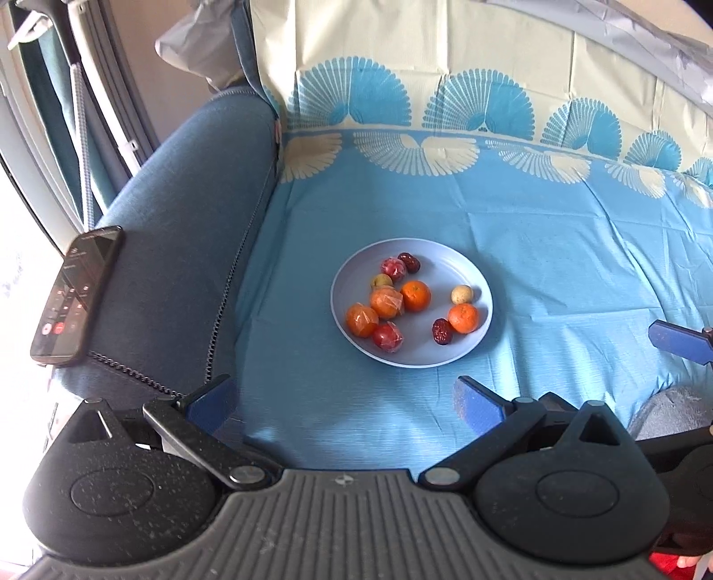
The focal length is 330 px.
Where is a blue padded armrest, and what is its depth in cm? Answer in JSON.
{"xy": [178, 232], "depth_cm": 32.5}
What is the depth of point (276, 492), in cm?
5.5
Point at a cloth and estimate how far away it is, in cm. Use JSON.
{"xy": [557, 268], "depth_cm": 41.9}
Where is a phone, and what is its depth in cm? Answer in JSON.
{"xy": [76, 295], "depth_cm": 22.9}
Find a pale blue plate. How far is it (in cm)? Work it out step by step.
Pixel: (473, 281)
Edges: (329, 303), (493, 303)
Size in pixels = 493 − 329 = 164 px
Actual size ≈ 19.5 cm
Depth = focal length × actual size / size in pixels = 330 × 19.5 / 164 = 39.2 cm
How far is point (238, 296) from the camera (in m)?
0.41
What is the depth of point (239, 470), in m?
0.06
